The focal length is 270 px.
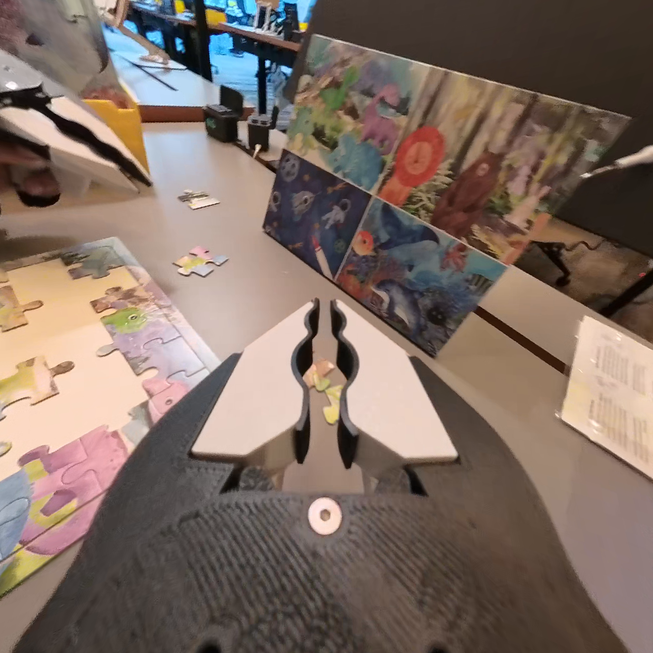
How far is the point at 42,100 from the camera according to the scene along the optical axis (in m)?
0.249

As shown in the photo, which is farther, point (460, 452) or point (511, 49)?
point (511, 49)

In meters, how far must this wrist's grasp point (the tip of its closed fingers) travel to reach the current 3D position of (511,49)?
0.273

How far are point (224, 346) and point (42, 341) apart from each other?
0.150 meters

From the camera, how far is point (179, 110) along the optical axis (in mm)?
673

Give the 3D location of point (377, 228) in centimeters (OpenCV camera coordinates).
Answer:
(5.6, -10.8, 30.1)

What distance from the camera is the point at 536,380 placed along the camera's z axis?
29.6 centimetres

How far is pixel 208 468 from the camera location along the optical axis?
0.062 meters

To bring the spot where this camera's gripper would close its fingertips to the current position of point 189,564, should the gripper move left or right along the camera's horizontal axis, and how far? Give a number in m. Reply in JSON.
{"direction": "left", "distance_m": 0.022}

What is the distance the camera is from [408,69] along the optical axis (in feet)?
0.814

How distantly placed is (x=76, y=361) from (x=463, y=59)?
16.85 inches

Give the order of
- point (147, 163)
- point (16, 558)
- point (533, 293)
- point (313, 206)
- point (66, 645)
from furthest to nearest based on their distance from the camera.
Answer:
point (147, 163), point (533, 293), point (313, 206), point (16, 558), point (66, 645)

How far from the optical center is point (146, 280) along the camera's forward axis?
1.001 feet

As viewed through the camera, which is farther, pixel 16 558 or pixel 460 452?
pixel 16 558

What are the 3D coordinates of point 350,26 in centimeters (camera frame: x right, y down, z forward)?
(2.7, -33.2, 30.4)

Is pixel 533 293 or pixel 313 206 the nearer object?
pixel 313 206

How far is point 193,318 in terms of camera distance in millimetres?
281

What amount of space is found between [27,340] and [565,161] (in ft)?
1.483

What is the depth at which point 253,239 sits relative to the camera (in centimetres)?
39.2

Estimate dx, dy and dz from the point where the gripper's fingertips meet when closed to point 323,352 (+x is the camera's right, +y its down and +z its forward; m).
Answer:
(-0.003, 0.041, 0.125)

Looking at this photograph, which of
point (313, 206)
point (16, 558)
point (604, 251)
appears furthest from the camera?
point (604, 251)

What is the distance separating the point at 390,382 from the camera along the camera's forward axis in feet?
0.275

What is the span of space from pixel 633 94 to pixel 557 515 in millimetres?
312

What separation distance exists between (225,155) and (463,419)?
2.258ft

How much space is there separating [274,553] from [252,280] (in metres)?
0.314

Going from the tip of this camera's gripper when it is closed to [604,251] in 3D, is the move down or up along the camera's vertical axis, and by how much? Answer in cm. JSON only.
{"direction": "up", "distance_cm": 62.2}

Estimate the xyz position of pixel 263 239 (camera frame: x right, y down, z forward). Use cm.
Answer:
(-9.1, -12.6, 39.7)
